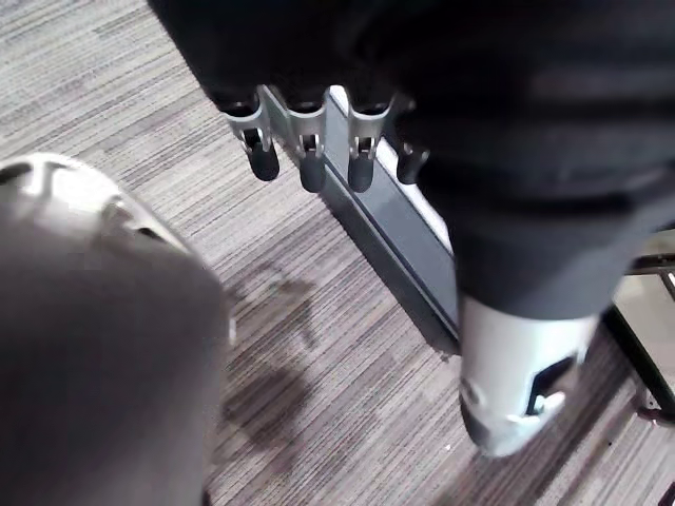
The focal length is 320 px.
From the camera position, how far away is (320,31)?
0.062 m

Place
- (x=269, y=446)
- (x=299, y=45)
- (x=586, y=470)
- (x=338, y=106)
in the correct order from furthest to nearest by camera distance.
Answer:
(x=586, y=470)
(x=269, y=446)
(x=338, y=106)
(x=299, y=45)

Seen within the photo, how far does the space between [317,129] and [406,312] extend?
534 millimetres

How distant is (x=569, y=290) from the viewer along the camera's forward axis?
0.227ft

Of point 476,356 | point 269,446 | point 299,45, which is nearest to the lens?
point 299,45

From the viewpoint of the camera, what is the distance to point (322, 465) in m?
0.558

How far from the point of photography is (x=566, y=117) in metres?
0.049

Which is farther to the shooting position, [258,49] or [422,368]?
[422,368]

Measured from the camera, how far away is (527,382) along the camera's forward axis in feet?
0.306

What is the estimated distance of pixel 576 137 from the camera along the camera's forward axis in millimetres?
52

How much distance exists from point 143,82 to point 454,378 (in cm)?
80.5

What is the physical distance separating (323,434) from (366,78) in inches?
23.84

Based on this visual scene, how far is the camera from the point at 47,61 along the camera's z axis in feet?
1.746

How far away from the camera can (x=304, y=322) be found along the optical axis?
0.587m

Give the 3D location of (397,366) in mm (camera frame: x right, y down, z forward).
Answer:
(98, 200, 616)

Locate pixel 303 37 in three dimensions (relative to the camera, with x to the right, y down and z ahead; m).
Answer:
(-0.009, -0.046, 0.065)

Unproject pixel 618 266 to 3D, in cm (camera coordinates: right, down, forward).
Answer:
(5.6, 0.1, 6.6)

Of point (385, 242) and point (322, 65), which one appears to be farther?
point (385, 242)

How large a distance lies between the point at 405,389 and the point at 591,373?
45.8 centimetres

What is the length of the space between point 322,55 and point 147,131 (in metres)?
0.631

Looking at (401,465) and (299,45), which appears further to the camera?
(401,465)

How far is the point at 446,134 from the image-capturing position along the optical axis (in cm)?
6.0

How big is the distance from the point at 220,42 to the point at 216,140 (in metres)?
0.589
